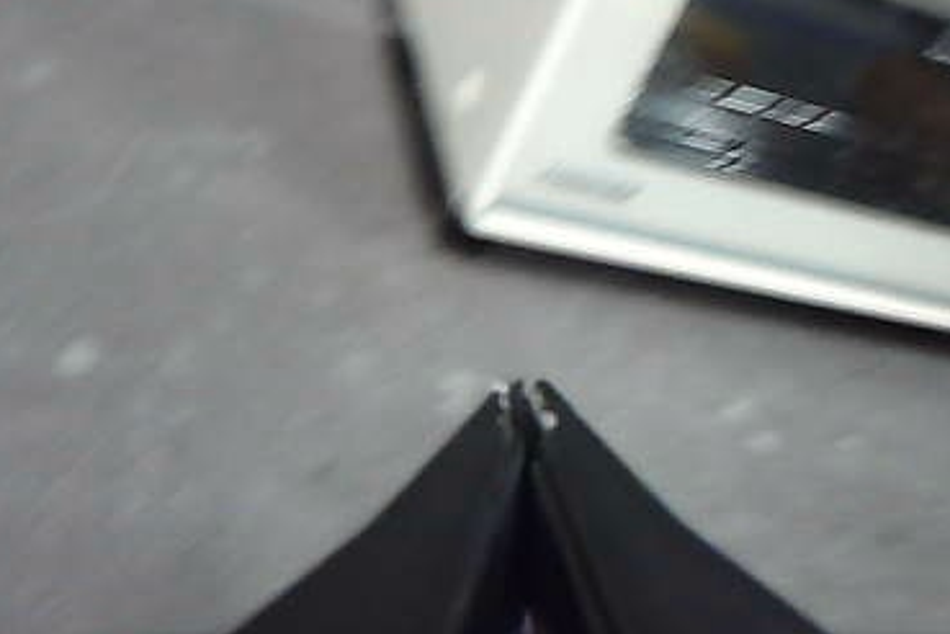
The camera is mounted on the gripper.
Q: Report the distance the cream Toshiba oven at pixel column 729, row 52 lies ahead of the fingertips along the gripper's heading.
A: 30.1 centimetres
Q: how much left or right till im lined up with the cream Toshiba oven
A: 7.2 centimetres right
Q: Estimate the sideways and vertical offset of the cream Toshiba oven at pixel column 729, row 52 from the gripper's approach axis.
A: 7.2 centimetres right and 3.0 centimetres down
